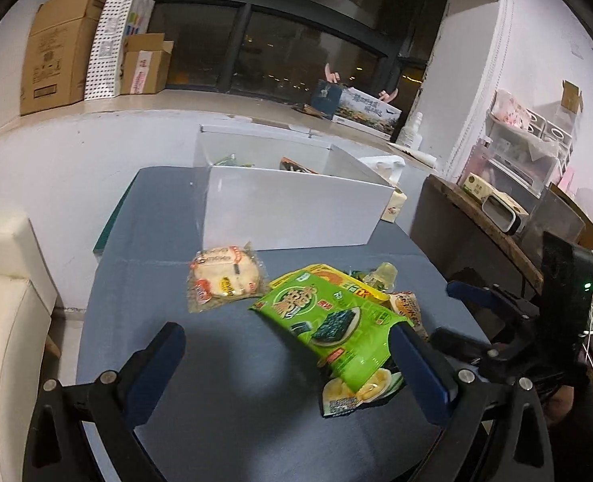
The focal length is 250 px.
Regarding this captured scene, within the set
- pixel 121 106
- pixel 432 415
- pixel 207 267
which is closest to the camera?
pixel 432 415

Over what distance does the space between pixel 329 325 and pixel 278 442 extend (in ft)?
0.37

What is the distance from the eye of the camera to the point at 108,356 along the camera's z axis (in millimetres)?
155

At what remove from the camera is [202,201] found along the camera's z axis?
0.28 meters

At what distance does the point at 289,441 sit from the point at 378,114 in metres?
1.05

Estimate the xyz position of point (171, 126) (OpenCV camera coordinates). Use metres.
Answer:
(-0.257, -0.242, 0.425)

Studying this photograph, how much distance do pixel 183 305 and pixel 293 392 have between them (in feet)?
0.46

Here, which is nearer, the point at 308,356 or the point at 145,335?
the point at 145,335

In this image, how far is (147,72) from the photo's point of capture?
0.53m

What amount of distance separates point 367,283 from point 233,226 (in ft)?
0.59

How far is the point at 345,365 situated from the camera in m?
0.16

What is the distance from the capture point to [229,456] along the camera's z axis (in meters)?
0.13

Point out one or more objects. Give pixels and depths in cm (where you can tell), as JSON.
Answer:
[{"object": "blue-grey table", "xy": [221, 375], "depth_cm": 18.7}, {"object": "white box", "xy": [293, 211], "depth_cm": 31.9}, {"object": "wooden side table", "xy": [485, 223], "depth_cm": 54.8}, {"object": "cream seat", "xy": [1, 295]}, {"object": "green seaweed pack", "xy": [329, 318], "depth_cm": 20.4}, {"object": "round clear-wrapped bread", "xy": [225, 276]}]

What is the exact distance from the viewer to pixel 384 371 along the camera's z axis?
180 mm

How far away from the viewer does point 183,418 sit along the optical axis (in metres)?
0.14

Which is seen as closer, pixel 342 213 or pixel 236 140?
pixel 342 213

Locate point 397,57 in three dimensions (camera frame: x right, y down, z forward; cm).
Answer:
(50.7, -91.2, 89.2)

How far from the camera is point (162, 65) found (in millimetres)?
573
